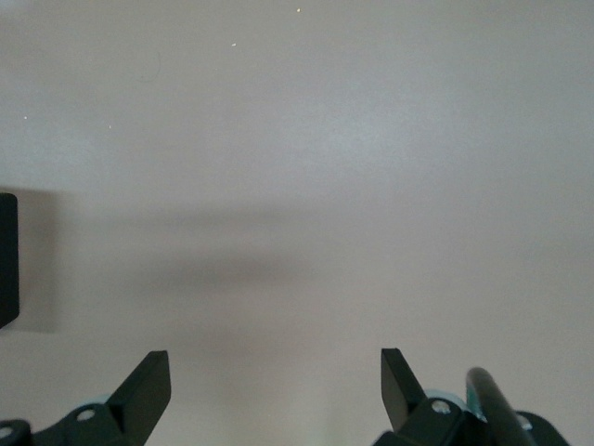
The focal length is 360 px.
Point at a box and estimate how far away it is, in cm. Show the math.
Location: (7, 260)
Endpoints: (9, 193), (9, 322)
Size in the image = 322 - 193 = 129 px
Physical size ~ 22.8 cm
Depth = focal length * physical size / size in the image = 360 * 22.8 / 129 = 63.6 cm
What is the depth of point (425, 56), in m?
0.56
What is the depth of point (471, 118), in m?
0.58
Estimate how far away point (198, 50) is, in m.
0.56
